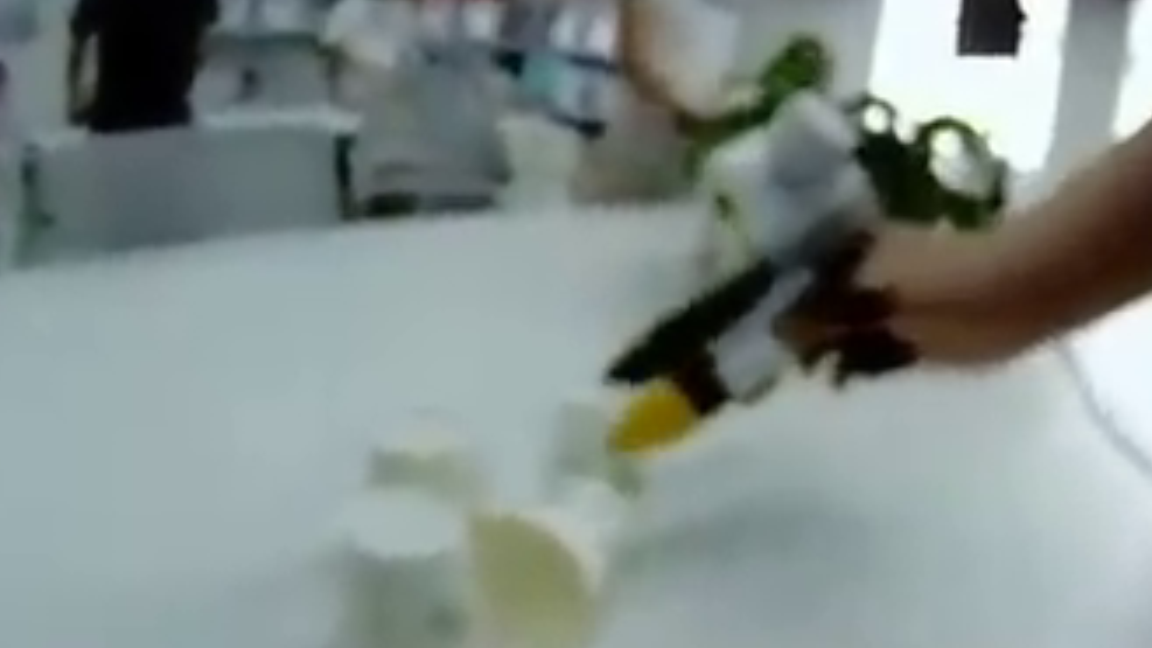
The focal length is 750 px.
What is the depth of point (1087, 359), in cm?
86.4
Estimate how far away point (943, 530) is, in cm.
45.4
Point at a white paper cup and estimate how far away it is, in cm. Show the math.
Pixel: (407, 586)
Edge pixels: (344, 590), (470, 590)
Size in the image = 470 - 344 = 126 px
True size ≈ 5.1 cm
Distance from the camera = focal length × true size / size in the image = 750 × 5.1 / 126 = 30.4 cm
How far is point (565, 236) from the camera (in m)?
1.145
